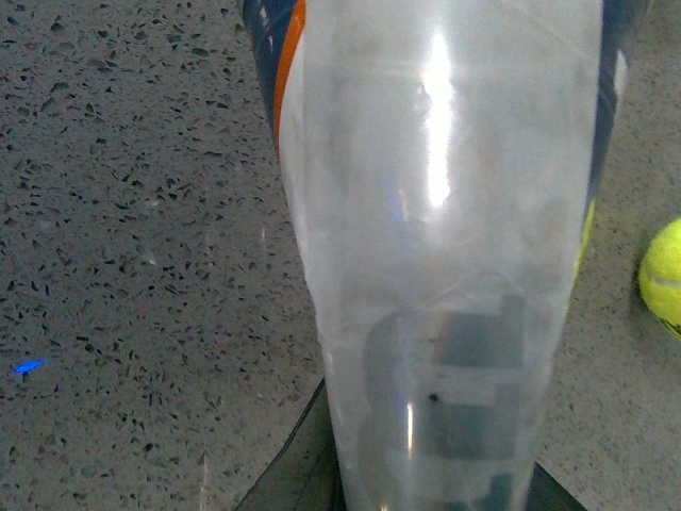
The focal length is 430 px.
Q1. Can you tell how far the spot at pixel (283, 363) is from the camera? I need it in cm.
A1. Roughly 14.9 cm.

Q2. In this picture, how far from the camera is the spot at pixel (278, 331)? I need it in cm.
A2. Roughly 14.8 cm.

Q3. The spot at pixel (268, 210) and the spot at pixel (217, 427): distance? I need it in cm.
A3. Roughly 7.5 cm.

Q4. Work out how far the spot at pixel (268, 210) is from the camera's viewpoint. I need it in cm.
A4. Roughly 14.7 cm.

